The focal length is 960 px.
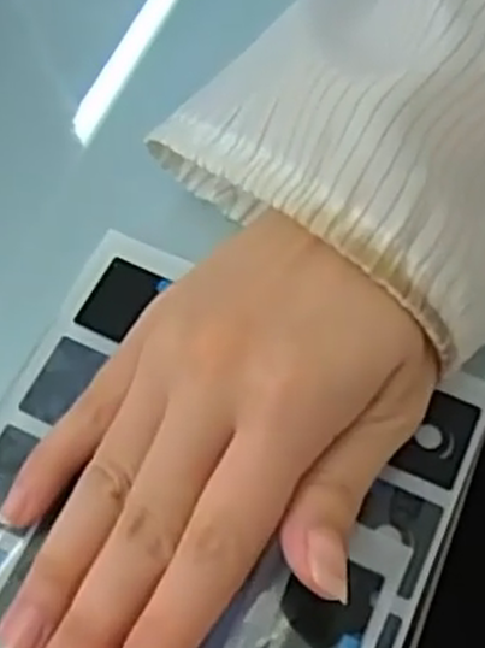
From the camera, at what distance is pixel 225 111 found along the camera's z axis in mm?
301

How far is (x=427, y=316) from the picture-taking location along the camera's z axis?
255 mm

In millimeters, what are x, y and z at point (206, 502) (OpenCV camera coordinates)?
(-9, 43, 238)

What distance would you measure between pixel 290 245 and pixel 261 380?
1.77 inches

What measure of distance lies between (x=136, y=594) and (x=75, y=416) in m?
0.054

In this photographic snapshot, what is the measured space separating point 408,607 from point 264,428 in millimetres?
69

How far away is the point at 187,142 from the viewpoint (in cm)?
29.9

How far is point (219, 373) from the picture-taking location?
0.807 feet

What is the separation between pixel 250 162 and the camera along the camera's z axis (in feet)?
0.914

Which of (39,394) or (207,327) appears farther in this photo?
(39,394)

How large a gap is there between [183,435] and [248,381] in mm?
22

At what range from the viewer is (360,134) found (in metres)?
0.257

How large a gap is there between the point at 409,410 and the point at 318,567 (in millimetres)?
51

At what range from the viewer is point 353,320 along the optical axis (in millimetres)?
249

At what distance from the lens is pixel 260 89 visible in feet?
0.976

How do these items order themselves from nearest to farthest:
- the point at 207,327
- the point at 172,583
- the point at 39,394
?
1. the point at 172,583
2. the point at 207,327
3. the point at 39,394

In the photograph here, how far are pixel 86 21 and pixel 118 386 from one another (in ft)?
3.789

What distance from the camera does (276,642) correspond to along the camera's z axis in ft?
0.845

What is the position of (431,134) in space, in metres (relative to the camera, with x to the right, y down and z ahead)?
(0.050, -0.051, 0.258)

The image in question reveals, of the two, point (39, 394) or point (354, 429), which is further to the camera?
point (39, 394)

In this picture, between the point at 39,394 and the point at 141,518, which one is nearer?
the point at 141,518

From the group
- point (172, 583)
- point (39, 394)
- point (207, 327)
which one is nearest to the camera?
point (172, 583)

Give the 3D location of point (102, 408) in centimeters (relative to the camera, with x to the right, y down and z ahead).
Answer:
(-3.9, 2.4, 26.9)
